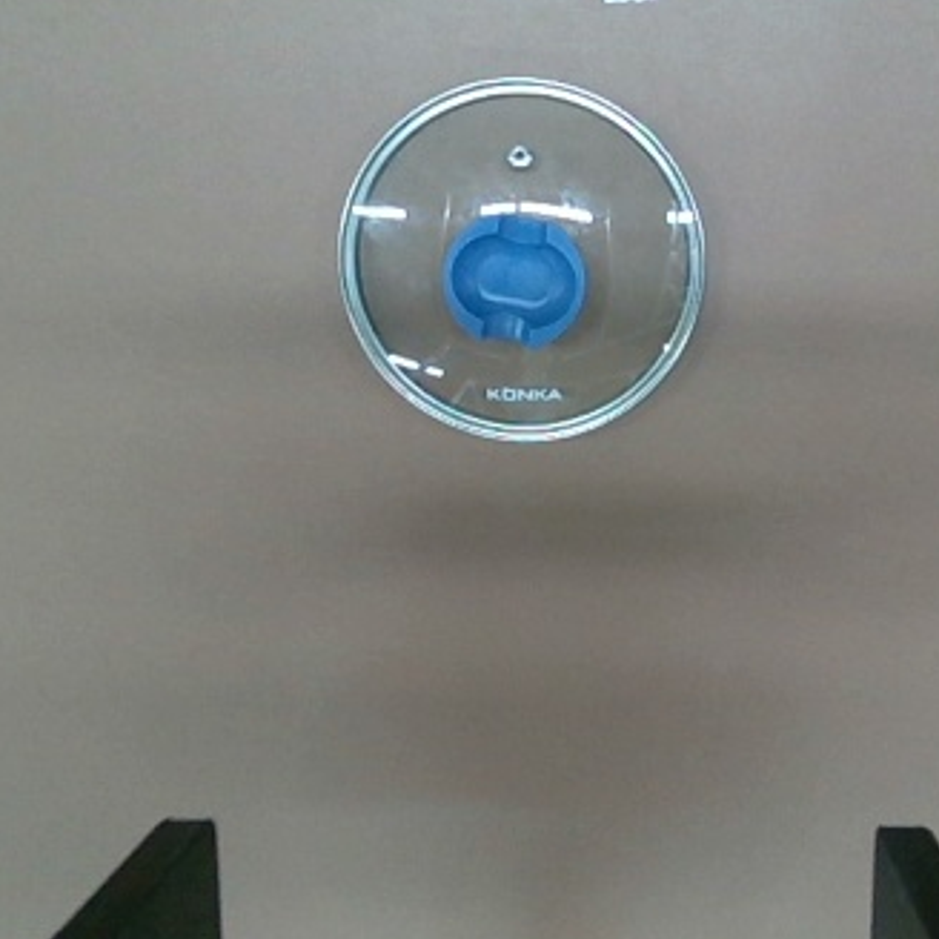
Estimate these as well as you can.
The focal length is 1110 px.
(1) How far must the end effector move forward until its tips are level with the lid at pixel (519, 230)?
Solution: Around 31.1 centimetres
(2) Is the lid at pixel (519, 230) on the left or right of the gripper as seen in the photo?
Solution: Left
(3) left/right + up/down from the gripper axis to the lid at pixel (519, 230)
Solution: Left by 3.3 centimetres; up by 11.8 centimetres
